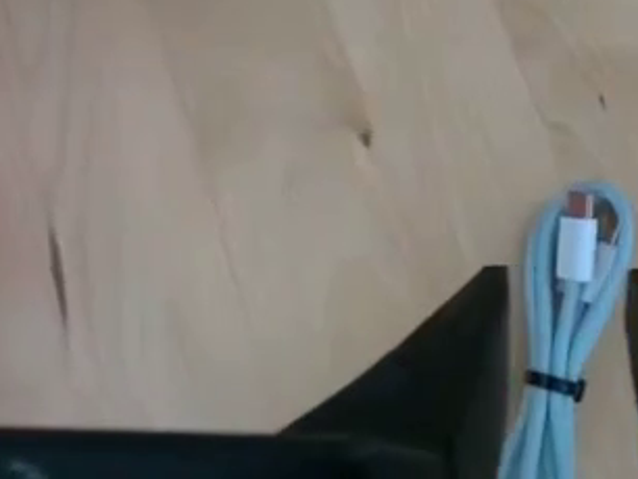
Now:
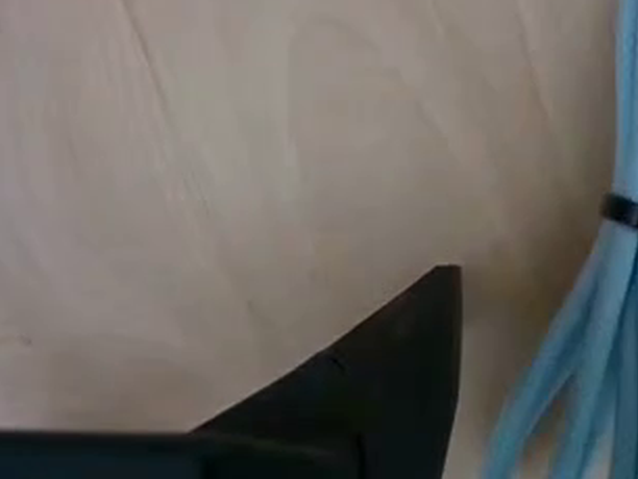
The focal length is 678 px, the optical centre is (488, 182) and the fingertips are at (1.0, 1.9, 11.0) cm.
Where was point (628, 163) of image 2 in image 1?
[537, 349]
